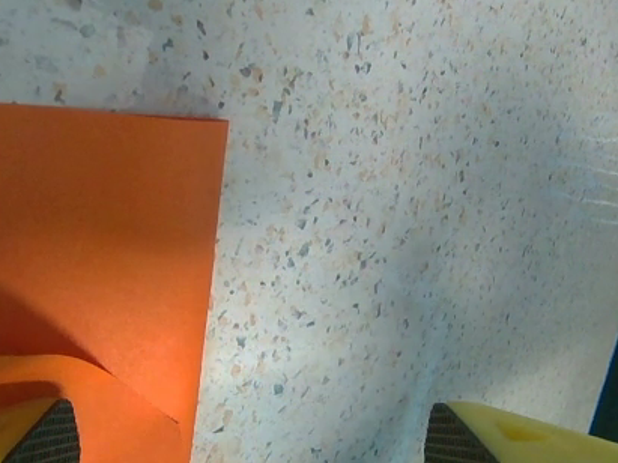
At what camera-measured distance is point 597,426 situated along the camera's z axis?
0.687 metres

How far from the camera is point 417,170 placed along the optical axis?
0.568ft

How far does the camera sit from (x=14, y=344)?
8.0 centimetres

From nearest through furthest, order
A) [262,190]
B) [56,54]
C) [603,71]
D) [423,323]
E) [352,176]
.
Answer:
1. [56,54]
2. [262,190]
3. [352,176]
4. [423,323]
5. [603,71]

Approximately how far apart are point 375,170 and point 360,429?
0.085 meters

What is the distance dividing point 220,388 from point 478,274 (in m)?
0.142

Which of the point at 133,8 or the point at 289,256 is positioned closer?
the point at 133,8

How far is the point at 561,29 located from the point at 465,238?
9.9 cm

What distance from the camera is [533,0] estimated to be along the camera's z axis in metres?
0.212

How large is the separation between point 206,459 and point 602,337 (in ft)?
1.619

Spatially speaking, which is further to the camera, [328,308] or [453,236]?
[453,236]

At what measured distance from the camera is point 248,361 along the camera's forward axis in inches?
5.17

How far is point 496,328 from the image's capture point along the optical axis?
27.8 cm

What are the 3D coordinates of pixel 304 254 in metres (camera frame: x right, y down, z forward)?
(-0.001, 0.005, 0.138)

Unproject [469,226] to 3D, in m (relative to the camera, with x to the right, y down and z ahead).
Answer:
(0.057, -0.002, 0.218)

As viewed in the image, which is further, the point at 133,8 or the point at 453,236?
the point at 453,236

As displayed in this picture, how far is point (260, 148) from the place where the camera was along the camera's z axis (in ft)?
0.381

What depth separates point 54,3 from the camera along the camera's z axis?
7.5 cm

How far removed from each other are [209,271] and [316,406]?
2.61 inches

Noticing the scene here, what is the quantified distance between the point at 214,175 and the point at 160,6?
31 millimetres

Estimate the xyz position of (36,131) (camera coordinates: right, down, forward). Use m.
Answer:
(-0.037, -0.014, 0.076)

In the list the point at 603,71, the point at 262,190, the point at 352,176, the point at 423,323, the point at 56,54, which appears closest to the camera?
the point at 56,54

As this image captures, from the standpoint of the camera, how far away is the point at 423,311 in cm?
20.4
